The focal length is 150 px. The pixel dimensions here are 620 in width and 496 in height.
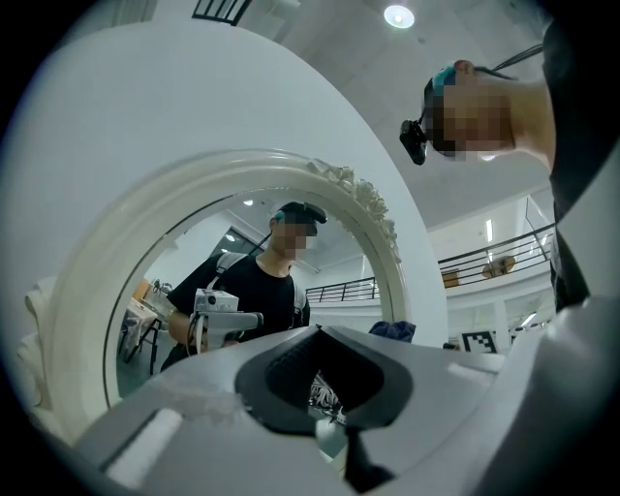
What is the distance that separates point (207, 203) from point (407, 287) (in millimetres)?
422

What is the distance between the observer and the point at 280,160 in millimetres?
180

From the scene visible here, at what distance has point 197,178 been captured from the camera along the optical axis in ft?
0.354

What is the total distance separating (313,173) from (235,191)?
0.123 meters

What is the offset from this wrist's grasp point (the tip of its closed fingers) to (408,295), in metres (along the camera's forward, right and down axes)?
(0.205, 0.225, 0.059)

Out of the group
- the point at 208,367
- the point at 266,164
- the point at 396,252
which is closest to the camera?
the point at 208,367

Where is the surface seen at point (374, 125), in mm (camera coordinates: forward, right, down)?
(2680, 1430, -2954)

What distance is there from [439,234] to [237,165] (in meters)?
4.360

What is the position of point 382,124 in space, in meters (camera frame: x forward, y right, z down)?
(2.590, 1.591, -2.935)

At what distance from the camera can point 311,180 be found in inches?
8.62

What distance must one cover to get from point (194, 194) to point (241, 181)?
55 millimetres

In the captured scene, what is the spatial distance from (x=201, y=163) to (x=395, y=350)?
0.216 m

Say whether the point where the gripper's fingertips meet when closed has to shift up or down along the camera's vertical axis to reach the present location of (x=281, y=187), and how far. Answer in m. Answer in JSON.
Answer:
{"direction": "up", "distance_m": 0.146}

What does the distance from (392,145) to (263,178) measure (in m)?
4.137

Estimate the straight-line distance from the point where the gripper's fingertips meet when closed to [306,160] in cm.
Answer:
22.3

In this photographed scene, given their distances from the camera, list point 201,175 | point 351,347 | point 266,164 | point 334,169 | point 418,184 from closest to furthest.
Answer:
1. point 351,347
2. point 201,175
3. point 266,164
4. point 334,169
5. point 418,184

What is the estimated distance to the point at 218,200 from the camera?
0.143 m

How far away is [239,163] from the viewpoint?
5.54 inches

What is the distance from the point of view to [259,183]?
0.555 ft

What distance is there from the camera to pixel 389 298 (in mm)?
323

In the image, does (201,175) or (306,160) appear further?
(306,160)

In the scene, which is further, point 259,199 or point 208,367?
point 259,199

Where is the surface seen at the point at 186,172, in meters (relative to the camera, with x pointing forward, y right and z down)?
(0.102, -0.119, -0.073)

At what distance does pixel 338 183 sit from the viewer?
250 mm

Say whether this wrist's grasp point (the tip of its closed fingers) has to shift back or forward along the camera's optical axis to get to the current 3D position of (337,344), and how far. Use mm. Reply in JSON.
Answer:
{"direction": "back", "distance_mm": 26}

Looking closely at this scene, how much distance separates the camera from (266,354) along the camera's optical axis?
0.213 ft

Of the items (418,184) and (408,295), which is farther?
(418,184)
